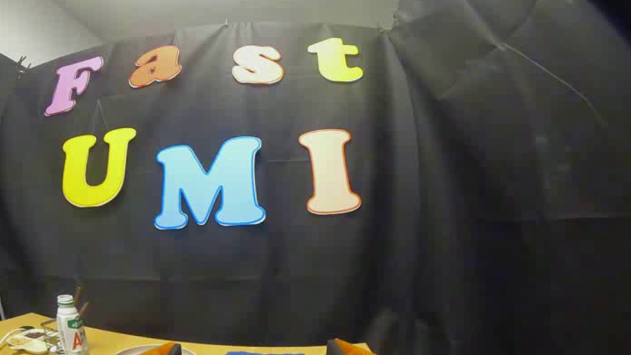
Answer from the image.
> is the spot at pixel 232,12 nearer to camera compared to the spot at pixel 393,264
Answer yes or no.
no
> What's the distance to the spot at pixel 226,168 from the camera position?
about 881 mm
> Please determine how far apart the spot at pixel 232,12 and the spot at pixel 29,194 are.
about 1304 mm
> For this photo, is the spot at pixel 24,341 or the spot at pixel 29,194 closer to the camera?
the spot at pixel 24,341
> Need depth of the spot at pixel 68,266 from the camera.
about 706 mm
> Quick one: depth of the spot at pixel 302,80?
about 1015 mm
